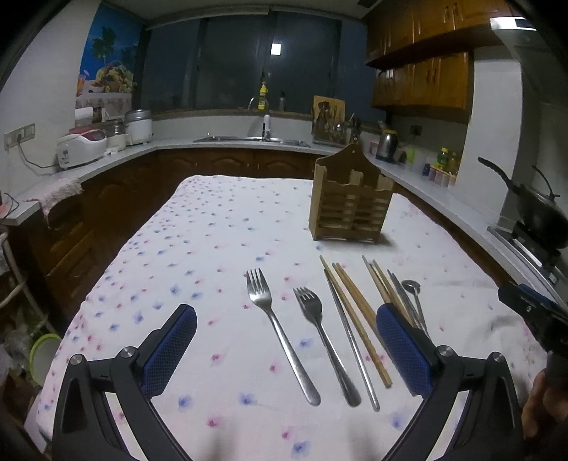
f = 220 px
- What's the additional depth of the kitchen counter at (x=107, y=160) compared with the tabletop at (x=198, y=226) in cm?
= 42.2
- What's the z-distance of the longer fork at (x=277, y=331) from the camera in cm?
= 23.4
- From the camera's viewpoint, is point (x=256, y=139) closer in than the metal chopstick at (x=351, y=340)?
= Nope.
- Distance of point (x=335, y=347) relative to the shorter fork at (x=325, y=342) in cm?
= 1.3
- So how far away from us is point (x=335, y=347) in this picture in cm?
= 22.1
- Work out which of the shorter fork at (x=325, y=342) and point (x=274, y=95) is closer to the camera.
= shorter fork at (x=325, y=342)
